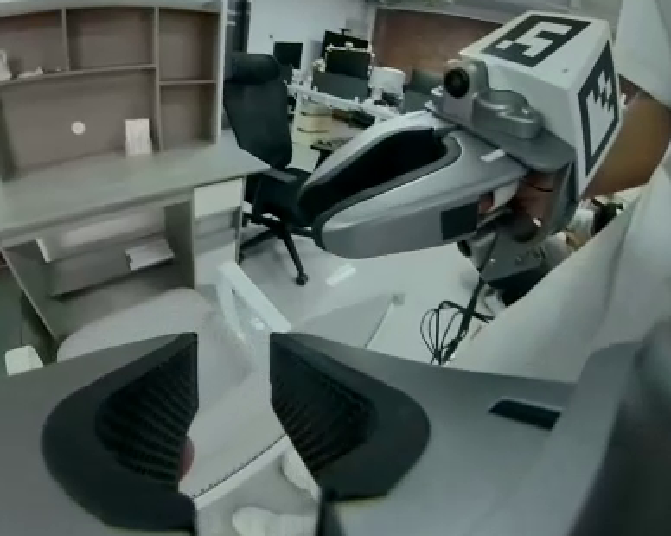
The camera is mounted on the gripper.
**Question:** The surface at <402, 244> or the surface at <35, 78>, which one's closer?
**Answer:** the surface at <402, 244>

**Question:** Which is farther away in this picture, the surface at <296, 144> or the surface at <35, 156>?
**Answer:** the surface at <296, 144>

**Question:** Which is nearer to the camera, would you say: the surface at <239, 289> or the surface at <357, 99>?
**Answer:** the surface at <239, 289>

**Question:** Checking: how far is the surface at <128, 128> from my camera right now?
**Answer:** 640 mm

